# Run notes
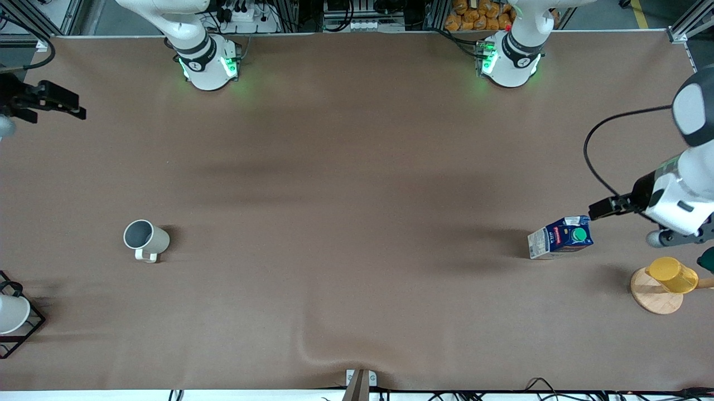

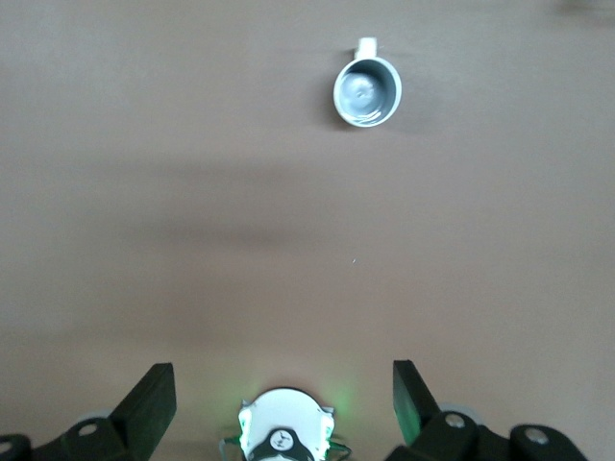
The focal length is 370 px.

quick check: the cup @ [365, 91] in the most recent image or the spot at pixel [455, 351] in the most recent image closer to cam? the cup @ [365, 91] in the most recent image
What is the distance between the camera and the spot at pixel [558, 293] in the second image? approx. 25.1 inches
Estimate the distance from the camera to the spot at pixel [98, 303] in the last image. approx. 26.7 inches
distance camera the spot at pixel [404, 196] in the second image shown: approx. 23.5 inches
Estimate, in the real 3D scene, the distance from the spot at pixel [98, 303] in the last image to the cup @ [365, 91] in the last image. approx. 23.3 inches
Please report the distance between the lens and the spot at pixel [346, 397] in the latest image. approx. 28.4 inches
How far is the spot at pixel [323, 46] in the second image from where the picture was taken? approx. 21.1 inches
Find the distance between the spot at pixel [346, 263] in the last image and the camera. approx. 25.0 inches
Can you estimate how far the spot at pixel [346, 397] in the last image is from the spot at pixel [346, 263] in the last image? approx. 11.1 inches
